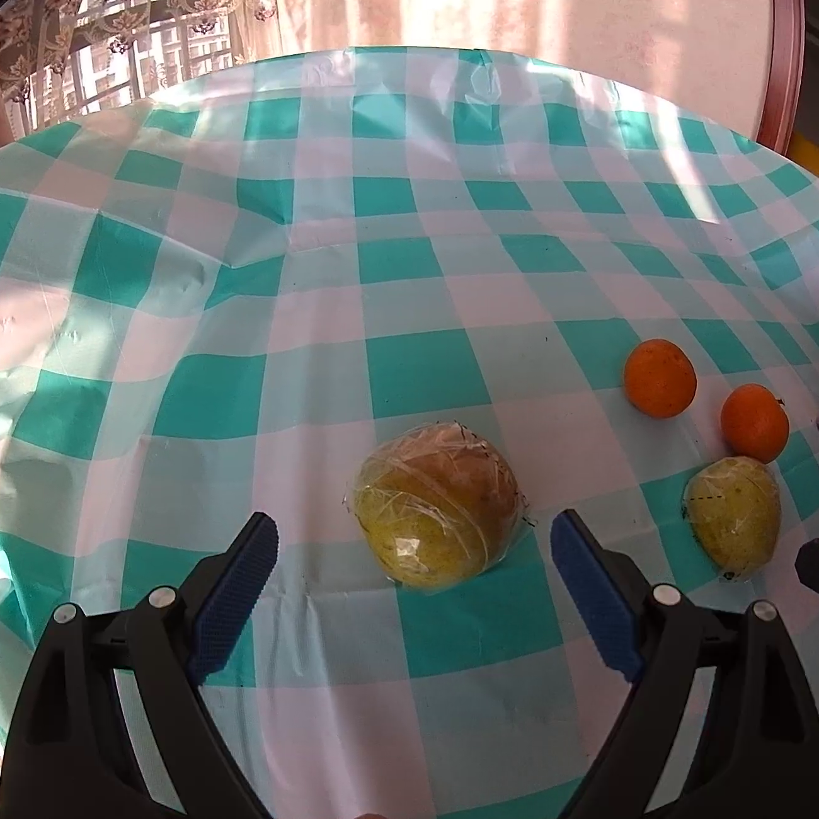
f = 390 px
Would a 11 cm slot accommodate the brownish plastic-wrapped fruit at (436, 499) widthwise? Write 1 for yes and 0 for no.

1

I'd like to know which is nearer the camera: the greener fruit at (730, 501) or the small orange at (660, 379).

The nearer one is the greener fruit.

i need the depth for the brownish plastic-wrapped fruit at (436, 499)
Give it in cm.

Roughly 11.9 cm from the viewpoint.

